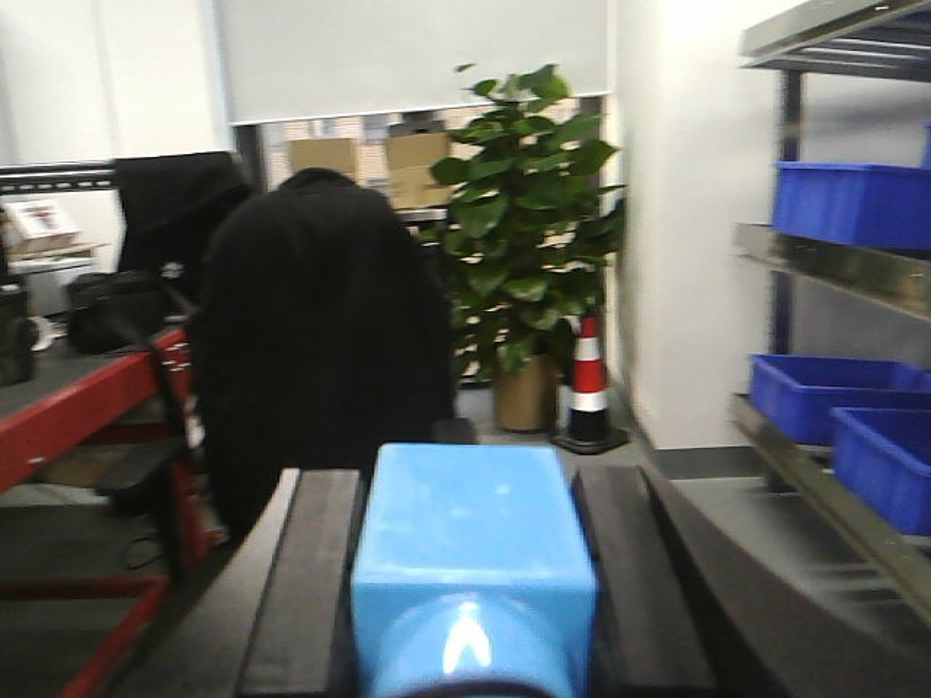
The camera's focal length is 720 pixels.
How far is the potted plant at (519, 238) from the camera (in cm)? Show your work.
Physical size ≈ 121.7 cm
Opposite edges: (499, 365), (548, 65)
Size in pixels = √((548 − 499)² + (365 − 65)²) = 304 px
Depth = focal length × physical size ÷ size in pixels = 720 × 121.7 ÷ 304 = 288.2 cm
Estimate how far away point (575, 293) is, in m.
2.753
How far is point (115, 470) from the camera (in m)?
1.250
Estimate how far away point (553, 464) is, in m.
0.111
